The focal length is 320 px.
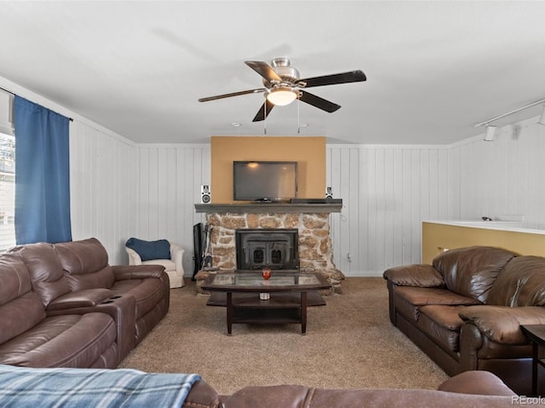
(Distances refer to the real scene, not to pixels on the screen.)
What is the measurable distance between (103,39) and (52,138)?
1800 mm

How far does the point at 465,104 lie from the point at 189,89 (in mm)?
3110

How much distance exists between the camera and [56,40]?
220 cm

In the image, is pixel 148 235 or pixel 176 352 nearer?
pixel 176 352

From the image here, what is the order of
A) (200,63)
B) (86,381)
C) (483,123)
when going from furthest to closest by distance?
1. (483,123)
2. (200,63)
3. (86,381)

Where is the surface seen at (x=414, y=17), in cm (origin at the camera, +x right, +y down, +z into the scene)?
(88, -115, 200)

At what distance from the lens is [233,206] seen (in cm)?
511

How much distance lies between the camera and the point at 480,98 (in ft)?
11.6

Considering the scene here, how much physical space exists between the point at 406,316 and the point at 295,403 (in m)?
3.01

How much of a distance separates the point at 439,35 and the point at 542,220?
11.1 ft

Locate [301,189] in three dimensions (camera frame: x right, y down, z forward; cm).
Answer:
(48, -24, 544)

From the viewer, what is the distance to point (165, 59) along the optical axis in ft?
8.21

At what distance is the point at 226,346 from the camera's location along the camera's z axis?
3079mm

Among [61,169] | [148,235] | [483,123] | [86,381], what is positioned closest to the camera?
[86,381]

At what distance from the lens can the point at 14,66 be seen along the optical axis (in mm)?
2635

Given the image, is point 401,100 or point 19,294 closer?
point 19,294

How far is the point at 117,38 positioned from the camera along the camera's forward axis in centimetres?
219

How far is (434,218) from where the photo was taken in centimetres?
623

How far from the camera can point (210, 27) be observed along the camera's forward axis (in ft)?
6.77

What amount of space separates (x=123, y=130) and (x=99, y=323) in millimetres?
3458

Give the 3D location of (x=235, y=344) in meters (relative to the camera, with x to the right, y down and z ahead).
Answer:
(-0.36, 1.37, 3.13)

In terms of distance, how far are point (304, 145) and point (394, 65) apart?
2.77 m

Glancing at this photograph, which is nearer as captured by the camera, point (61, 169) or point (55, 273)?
point (55, 273)
